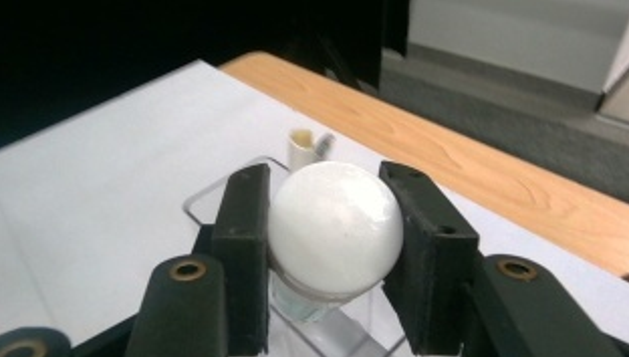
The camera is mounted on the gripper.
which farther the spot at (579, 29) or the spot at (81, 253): the spot at (579, 29)
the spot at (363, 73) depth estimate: 1.5 m
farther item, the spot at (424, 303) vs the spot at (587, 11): the spot at (587, 11)
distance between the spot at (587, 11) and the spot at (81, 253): 1.5 m
